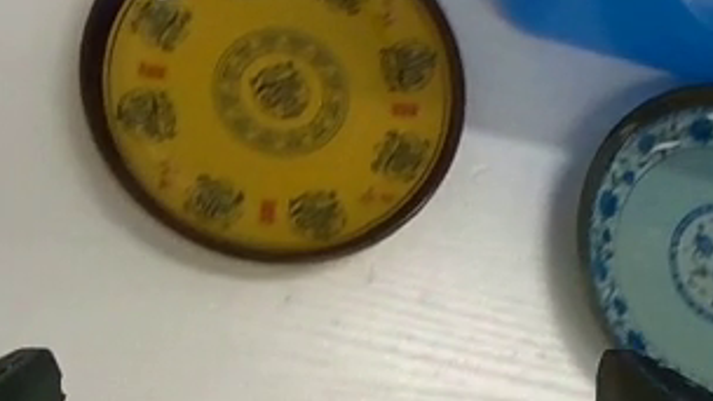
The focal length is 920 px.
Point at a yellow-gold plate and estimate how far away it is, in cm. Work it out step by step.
Position in the image: (273, 73)
Edges: (80, 83), (463, 83)
Size in pixels = 463 - 80 = 383 px
Physical size ~ 14.7 cm
Depth = focal length * physical size / size in pixels = 920 * 14.7 / 383 = 35.3 cm
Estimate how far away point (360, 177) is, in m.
0.365
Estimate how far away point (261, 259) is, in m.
0.339
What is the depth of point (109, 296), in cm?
33.8
